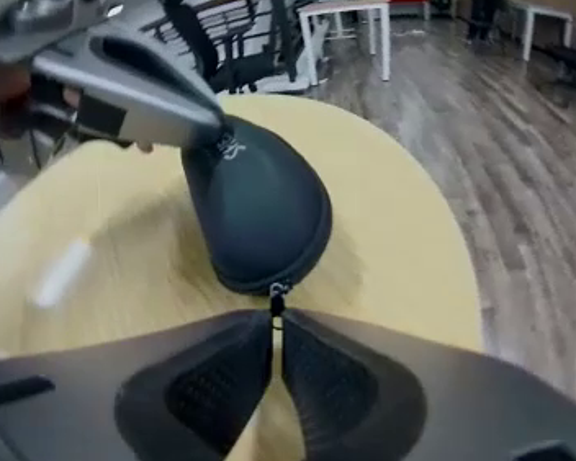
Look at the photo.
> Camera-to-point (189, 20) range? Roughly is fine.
Estimated at 49 inches.
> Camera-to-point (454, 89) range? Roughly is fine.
Estimated at 68 inches.
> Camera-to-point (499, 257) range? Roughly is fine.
Estimated at 33 inches.
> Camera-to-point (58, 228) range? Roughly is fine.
Estimated at 8 inches.
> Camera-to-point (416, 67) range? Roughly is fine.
Estimated at 85 inches.
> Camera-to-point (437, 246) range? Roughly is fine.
Estimated at 6 inches.
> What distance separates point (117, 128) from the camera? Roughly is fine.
Its depth is about 4 inches.
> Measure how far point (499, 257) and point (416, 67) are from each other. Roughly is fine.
Just about 92 inches.
